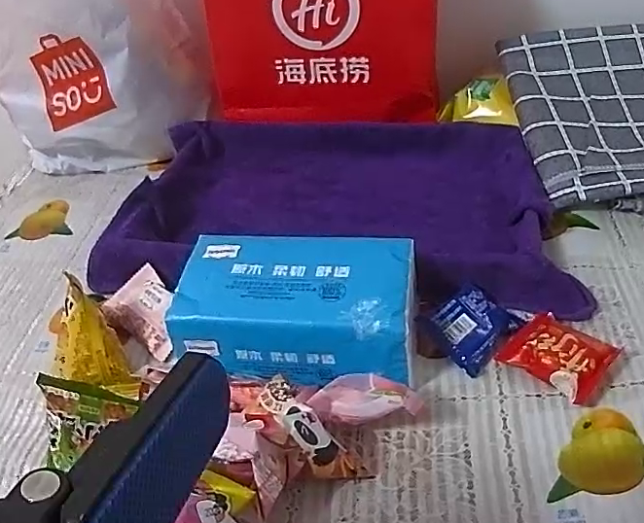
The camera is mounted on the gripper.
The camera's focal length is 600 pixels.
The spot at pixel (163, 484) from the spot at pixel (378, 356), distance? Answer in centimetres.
27.4 cm
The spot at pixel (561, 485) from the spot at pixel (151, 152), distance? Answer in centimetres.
51.8 cm
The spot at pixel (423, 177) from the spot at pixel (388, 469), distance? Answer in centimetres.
30.4 cm
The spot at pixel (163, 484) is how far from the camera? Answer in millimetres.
91 mm
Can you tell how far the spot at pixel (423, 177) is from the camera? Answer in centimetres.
55.4 cm
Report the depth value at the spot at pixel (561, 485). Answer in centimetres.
30.2 cm
